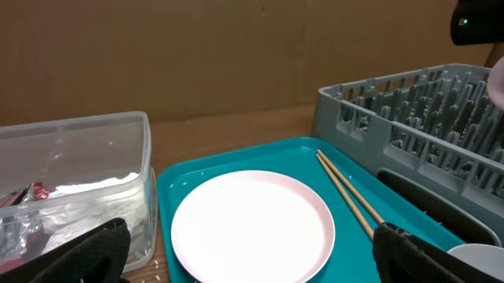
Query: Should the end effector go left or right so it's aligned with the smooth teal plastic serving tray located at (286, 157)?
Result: Right, judging by the image.
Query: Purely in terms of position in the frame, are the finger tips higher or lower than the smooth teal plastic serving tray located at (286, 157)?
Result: The finger tips are lower in the frame.
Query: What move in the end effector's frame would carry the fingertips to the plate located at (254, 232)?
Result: In the end effector's own frame, reaching the plate located at (254, 232) takes a move of 0.1 in to the right, 6.2 in down and 6.1 in forward.
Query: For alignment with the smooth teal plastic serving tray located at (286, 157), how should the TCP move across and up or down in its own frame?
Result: The gripper should go 2.3 in to the right and 5.9 in down.
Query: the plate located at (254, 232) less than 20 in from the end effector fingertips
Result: yes
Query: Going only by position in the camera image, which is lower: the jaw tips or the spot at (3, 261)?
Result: The spot at (3, 261) is lower in the camera image.
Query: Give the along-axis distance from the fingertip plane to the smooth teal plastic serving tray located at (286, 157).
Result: Estimated 12.7 in.
